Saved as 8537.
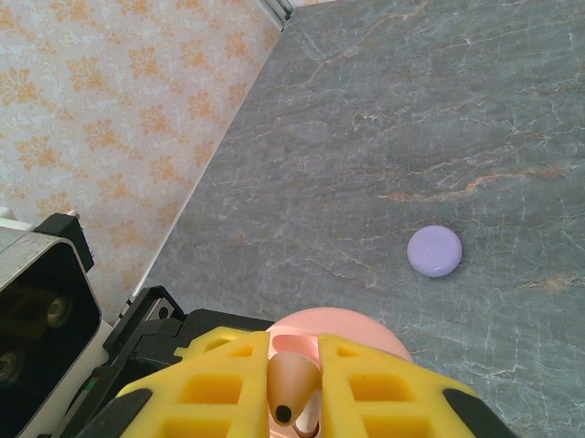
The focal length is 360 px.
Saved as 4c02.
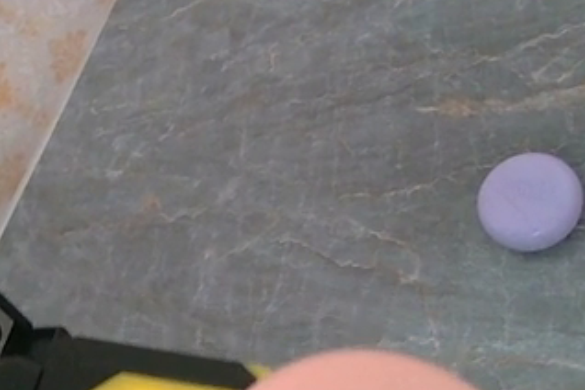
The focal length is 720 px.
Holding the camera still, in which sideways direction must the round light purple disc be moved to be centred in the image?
left
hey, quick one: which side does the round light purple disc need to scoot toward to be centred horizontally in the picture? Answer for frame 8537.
left
